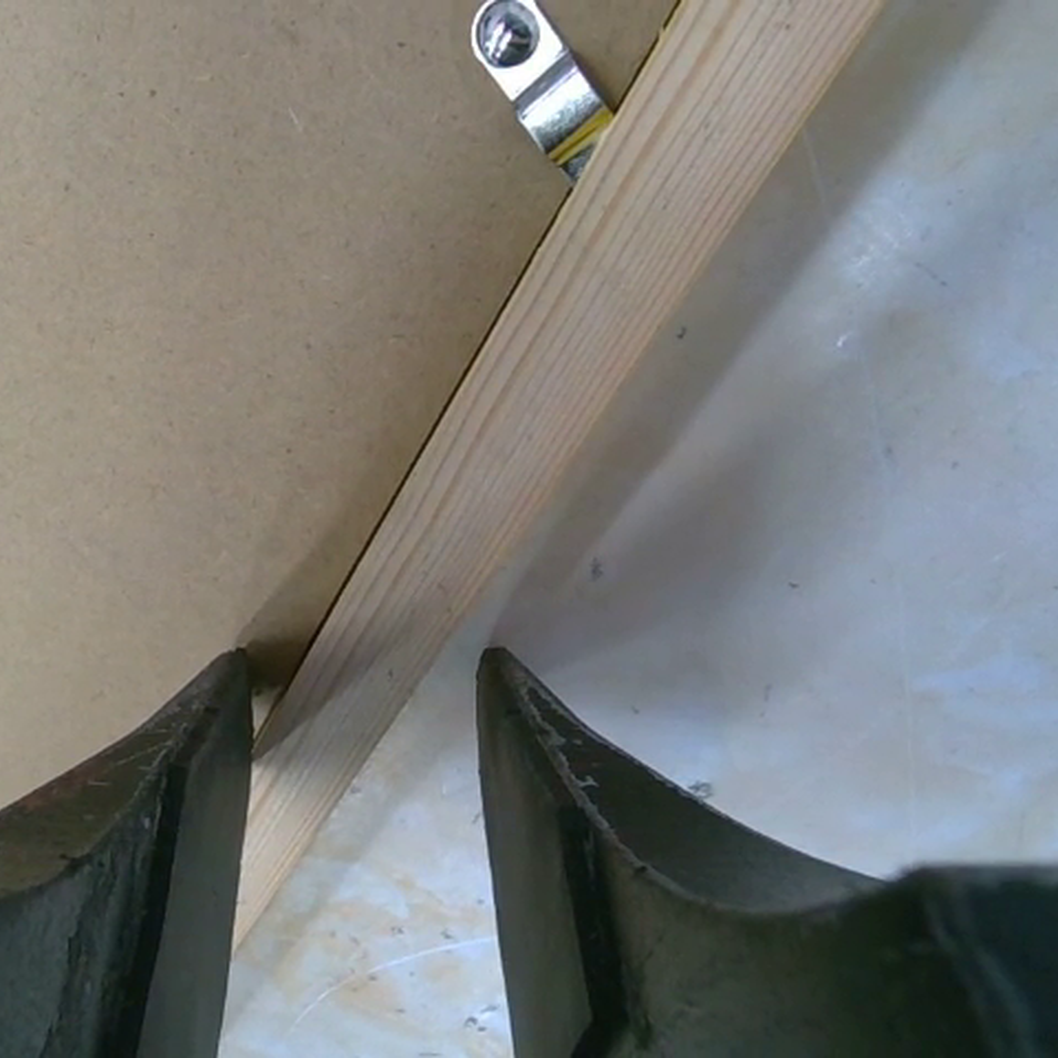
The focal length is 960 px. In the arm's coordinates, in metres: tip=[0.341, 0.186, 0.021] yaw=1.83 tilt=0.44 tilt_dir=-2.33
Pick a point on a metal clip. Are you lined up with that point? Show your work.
Metal clip: at (519, 45)
Spot straight below the gripper: (367, 666)
Gap right in the image ≈ 0.019 m
Gap up in the image ≈ 0.087 m
Image right, in the arm's axes = (cos(yaw), sin(yaw)) = (cos(1.83), sin(1.83)) = (-0.256, 0.967)
Image up, in the arm's axes = (-sin(yaw), cos(yaw)) = (-0.967, -0.256)
Move = gap right * image right + gap up * image up = 0.019 * (-0.256, 0.967) + 0.087 * (-0.967, -0.256) = (-0.089, -0.004) m
Target = tip + move = (0.341, 0.186) + (-0.089, -0.004) = (0.252, 0.182) m
Length of the move = sqrt((-0.089)^2 + (-0.004)^2) = 0.089 m
Lined up (within 0.02 m)? 0.089 >= 0.02, so no
